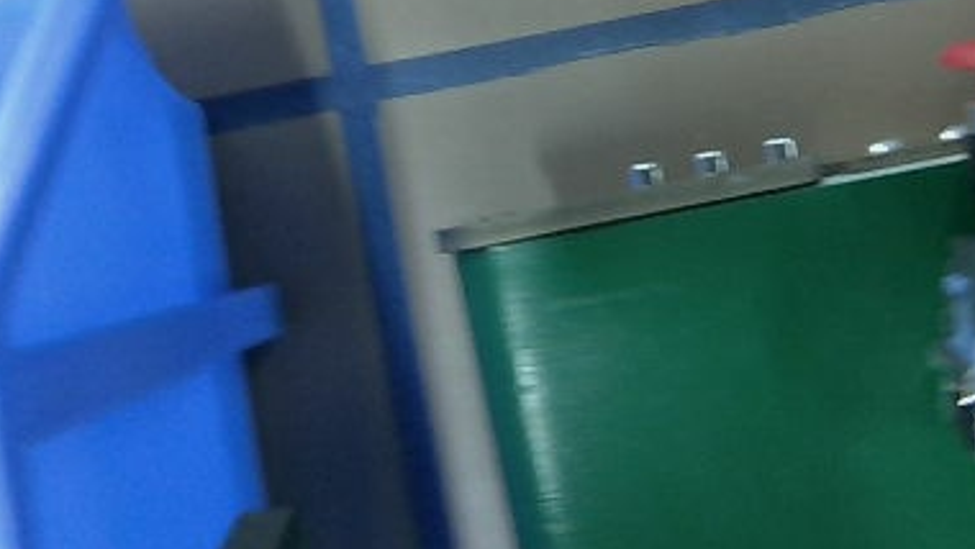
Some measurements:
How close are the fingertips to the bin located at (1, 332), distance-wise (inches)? 4.3in
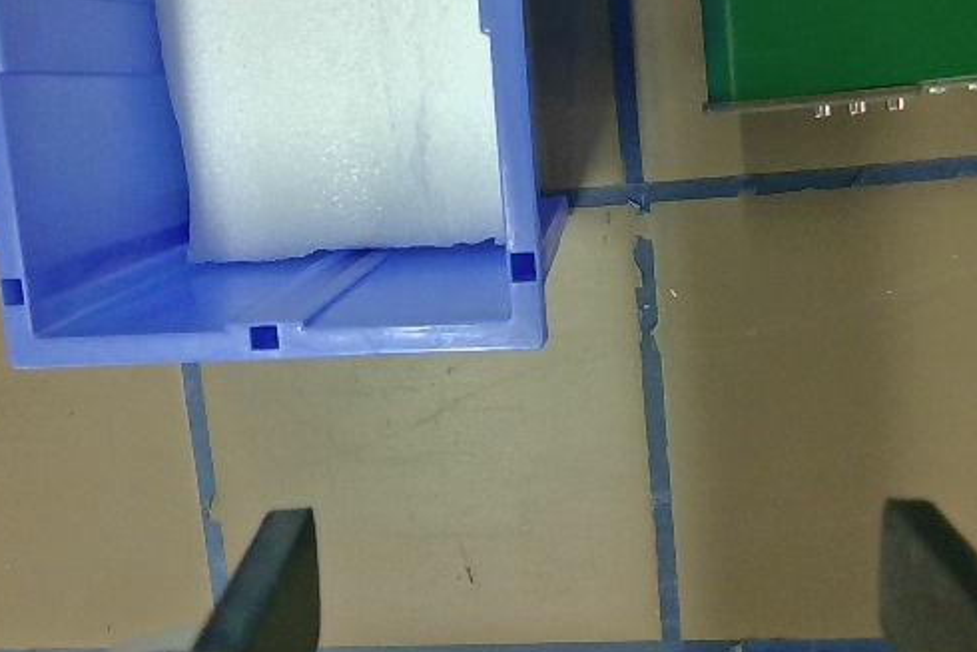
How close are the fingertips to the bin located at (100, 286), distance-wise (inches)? 11.4in
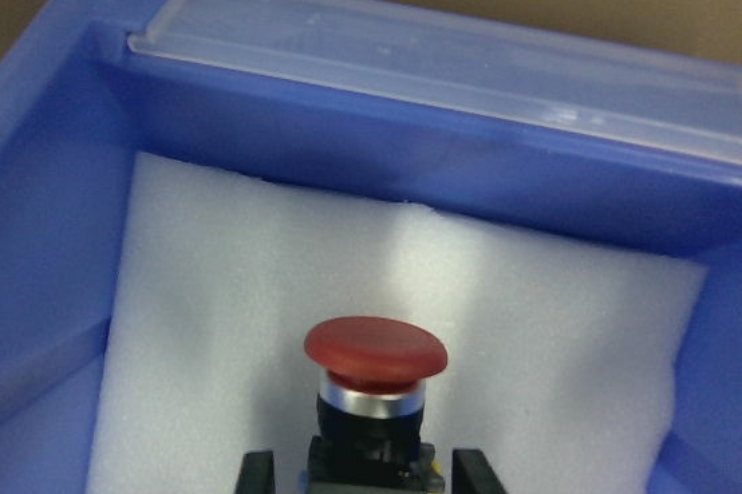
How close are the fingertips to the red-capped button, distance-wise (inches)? 1.3in
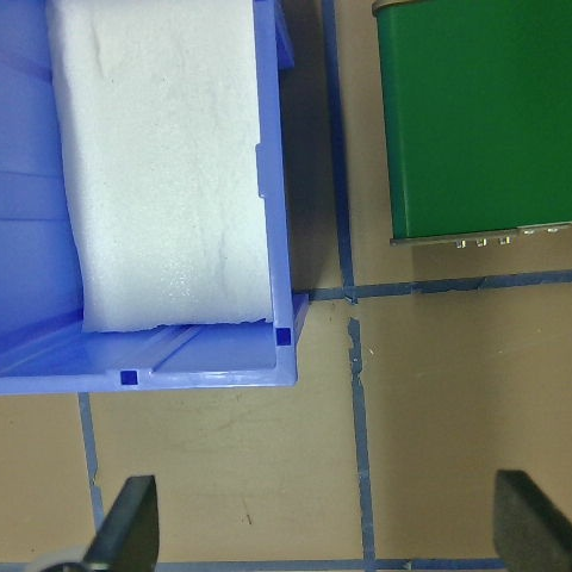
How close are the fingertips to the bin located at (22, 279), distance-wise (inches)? 11.6in
